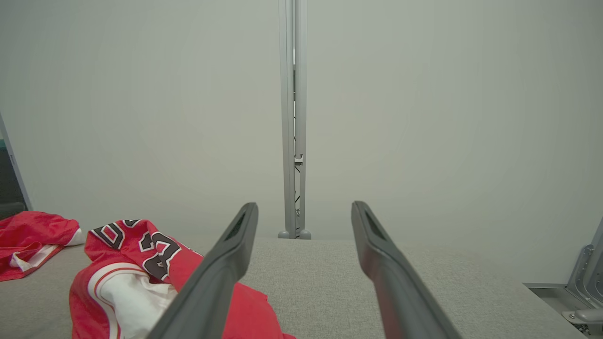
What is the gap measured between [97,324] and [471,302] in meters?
0.459

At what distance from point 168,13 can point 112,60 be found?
21.9 centimetres

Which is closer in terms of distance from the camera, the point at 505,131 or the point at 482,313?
the point at 482,313

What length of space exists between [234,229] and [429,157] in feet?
2.336

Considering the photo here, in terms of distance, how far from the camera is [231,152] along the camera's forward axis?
714 millimetres

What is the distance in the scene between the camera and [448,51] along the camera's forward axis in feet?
1.978

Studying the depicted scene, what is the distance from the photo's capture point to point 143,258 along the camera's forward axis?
0.266 metres

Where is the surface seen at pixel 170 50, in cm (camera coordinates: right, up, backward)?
(-36.3, 33.1, -65.0)

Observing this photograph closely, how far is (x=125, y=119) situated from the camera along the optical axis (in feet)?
2.322

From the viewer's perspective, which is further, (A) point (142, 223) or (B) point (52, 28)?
(B) point (52, 28)

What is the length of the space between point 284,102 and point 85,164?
692 millimetres

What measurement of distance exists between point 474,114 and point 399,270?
2.444ft

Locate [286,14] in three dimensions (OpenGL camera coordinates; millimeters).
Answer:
(-36, 406, -613)

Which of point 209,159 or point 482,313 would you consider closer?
point 482,313

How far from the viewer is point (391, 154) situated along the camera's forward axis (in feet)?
2.241

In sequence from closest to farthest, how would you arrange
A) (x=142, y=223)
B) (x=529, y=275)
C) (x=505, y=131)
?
(x=142, y=223)
(x=505, y=131)
(x=529, y=275)

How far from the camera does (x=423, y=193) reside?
701 millimetres

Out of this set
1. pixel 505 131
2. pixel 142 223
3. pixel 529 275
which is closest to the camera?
pixel 142 223

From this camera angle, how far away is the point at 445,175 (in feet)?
2.236

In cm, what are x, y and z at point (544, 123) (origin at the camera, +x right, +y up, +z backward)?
(67.7, 12.3, -61.9)

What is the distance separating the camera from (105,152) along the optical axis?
73.9cm

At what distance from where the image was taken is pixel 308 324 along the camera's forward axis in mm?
272

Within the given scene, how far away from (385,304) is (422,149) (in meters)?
0.692
